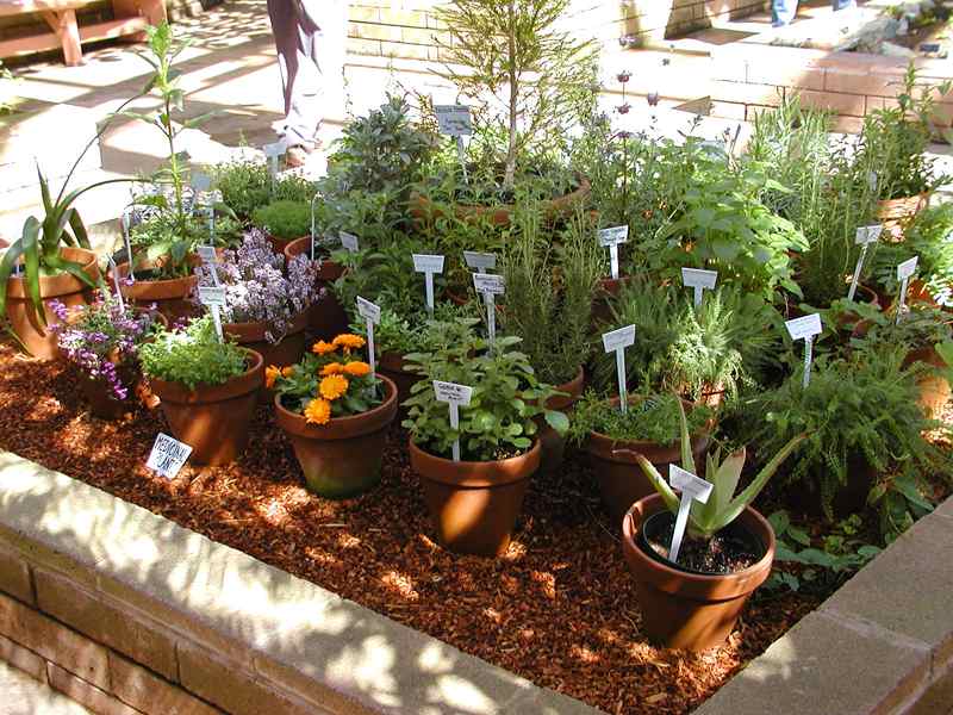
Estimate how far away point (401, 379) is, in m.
3.512
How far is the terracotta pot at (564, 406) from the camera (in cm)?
322.9
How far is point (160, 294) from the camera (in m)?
3.979
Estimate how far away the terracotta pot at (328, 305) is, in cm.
409.0
